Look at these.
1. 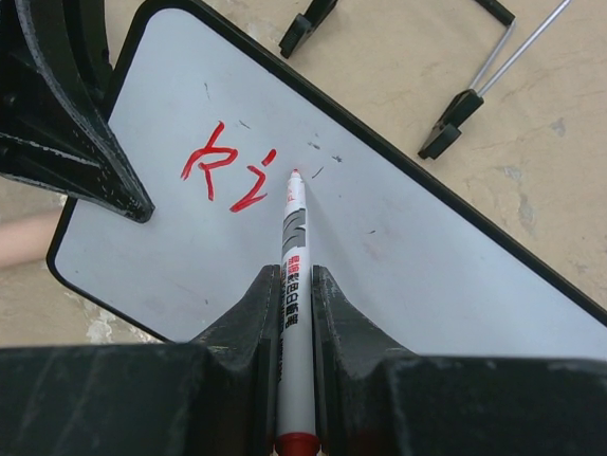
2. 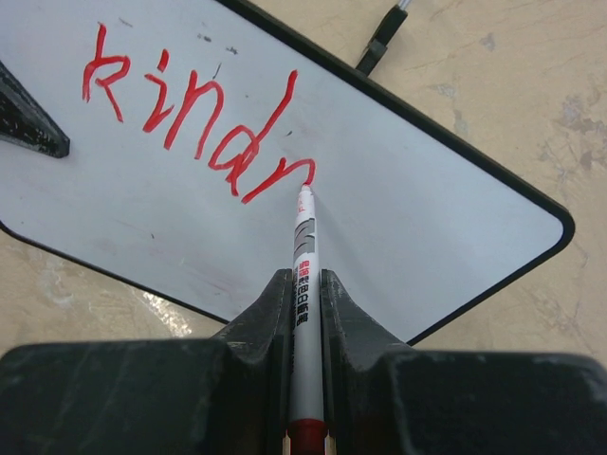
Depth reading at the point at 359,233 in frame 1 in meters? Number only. 0.208
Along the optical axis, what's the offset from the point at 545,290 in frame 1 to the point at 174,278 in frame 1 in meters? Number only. 0.046
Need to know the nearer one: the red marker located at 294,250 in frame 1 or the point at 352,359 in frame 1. point at 352,359 in frame 1
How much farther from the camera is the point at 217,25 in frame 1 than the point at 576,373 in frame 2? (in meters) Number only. 0.135
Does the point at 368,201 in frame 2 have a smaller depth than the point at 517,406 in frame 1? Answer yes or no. no
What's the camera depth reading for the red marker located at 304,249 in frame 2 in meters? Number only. 0.146
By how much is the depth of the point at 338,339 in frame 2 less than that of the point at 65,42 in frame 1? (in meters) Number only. 0.090
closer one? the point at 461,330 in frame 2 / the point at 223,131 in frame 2 point at 223,131 in frame 2
